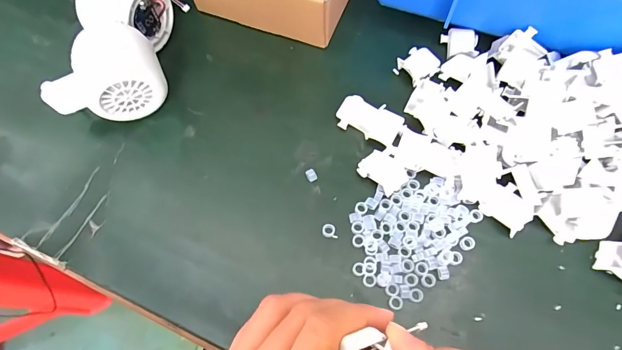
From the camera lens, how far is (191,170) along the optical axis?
292 millimetres

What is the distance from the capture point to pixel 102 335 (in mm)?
985

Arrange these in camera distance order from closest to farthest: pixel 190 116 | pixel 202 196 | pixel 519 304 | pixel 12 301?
pixel 519 304 < pixel 202 196 < pixel 190 116 < pixel 12 301

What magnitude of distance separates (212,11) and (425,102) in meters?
0.202

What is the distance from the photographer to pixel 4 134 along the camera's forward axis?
30.6 cm

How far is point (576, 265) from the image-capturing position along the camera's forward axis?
0.833ft

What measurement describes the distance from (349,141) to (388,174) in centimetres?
4.1

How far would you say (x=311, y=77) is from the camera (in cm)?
31.9

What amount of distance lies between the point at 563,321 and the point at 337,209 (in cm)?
16.1

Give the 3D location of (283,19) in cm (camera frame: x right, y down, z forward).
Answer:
(-2.3, -13.1, 31.8)

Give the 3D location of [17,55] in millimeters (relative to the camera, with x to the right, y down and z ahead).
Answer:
(-270, -110, 346)

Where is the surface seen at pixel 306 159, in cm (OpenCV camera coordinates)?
(-0.3, -1.2, 29.0)

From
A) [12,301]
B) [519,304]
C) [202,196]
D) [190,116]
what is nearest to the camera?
[519,304]

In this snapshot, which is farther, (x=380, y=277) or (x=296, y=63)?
(x=296, y=63)

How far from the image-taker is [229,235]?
10.70 inches

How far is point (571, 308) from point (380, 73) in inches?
8.61

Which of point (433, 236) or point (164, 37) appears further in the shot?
point (164, 37)

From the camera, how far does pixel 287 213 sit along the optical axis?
27.6 centimetres

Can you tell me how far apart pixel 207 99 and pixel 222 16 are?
8.2 centimetres

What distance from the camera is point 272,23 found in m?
0.327

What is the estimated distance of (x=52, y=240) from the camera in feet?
0.894

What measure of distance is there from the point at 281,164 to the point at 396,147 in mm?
88
